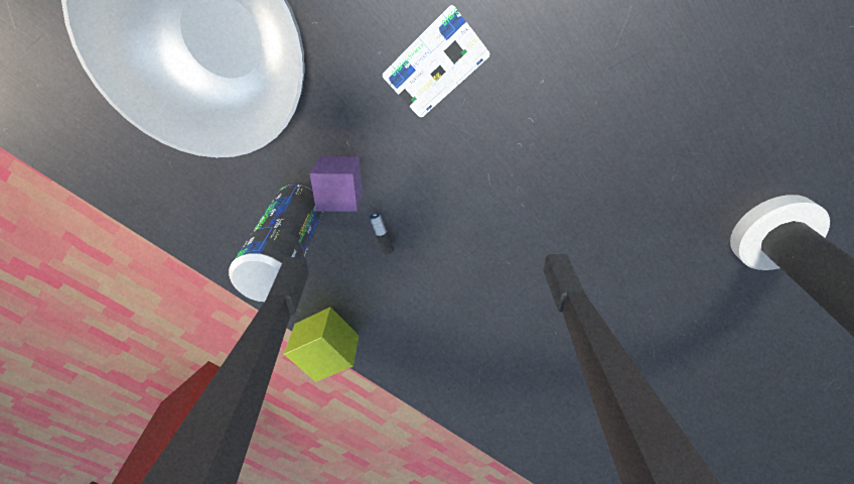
Query: What's the distance from the claw tips to the battery in metres? Leave out the unit.
Result: 0.340
Query: Is the bowl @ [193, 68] positioned to the left or right of the gripper in this frame?
Result: left
Query: How far is the can in front of your fingers, counting only the direction they point in metres? Leave out the unit.
Result: 0.193
Query: Out of the block @ [322, 345] and the cube @ [336, 183], which is closer to the end effector?
Result: cube
Query: By how much, and which way, is the spot at pixel [149, 88] off to the side of the gripper in metres?
Result: left by 0.239
Query: Tell me the sideways offset of the can relative to the end effector. [metres]
Result: left by 0.129
Query: From the TCP, which is closer: the card or the spot at pixel [159, 12]?
Result: card
